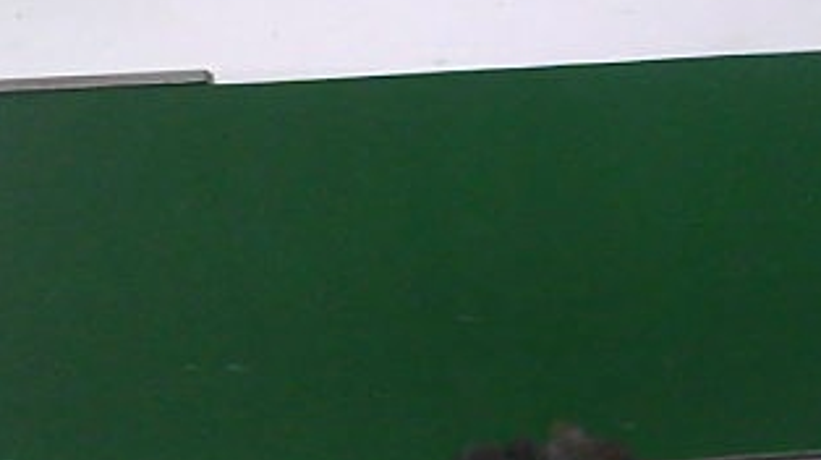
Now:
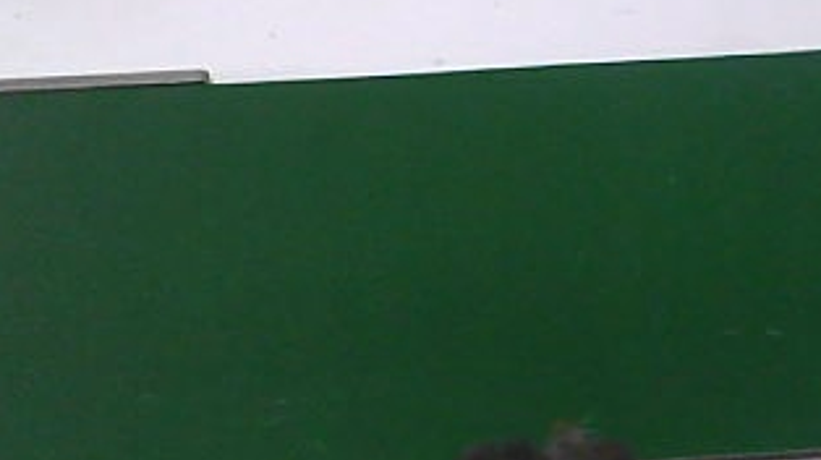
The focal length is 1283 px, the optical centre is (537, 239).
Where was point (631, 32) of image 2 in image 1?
[633, 33]
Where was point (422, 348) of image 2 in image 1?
[425, 349]
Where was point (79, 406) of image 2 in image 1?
[82, 406]
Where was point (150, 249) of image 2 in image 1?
[152, 249]
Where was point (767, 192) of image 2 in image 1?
[770, 192]
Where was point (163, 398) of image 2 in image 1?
[166, 398]
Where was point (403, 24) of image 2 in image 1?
[406, 25]
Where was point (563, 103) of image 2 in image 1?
[566, 103]
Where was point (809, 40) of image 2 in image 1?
[811, 41]
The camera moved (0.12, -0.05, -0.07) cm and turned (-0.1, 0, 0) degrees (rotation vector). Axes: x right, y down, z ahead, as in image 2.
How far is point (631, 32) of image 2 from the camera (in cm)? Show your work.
In image 1: (633, 33)
Lens distortion: small
With the camera's turn undone = (633, 33) rotated by (0.1, 0, 0) degrees = (633, 31)
Disparity in x = 633 - 631 = 2 px, too small to triangulate
Depth: about 54.2 cm
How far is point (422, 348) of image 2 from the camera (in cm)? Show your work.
In image 1: (425, 349)
Lens distortion: small
With the camera's turn undone = (425, 349) rotated by (0.1, 0, 0) degrees = (425, 347)
Disparity in x = 425 - 422 = 3 px, too small to triangulate
Depth: about 35.5 cm
